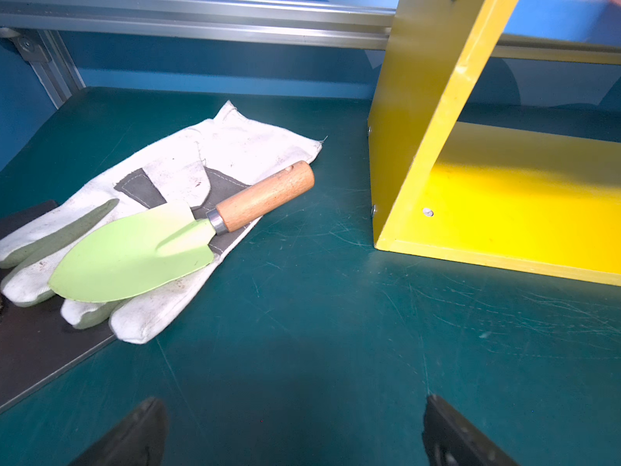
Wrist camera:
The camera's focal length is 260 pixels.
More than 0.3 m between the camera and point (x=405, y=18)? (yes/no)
no
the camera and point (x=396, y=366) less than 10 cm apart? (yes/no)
no
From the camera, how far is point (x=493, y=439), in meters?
0.142 m from the camera.
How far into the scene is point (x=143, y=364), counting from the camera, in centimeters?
About 14.4 cm from the camera.
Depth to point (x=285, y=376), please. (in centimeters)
15.0 cm or so.
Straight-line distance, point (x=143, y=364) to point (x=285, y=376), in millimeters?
It's about 85 mm.
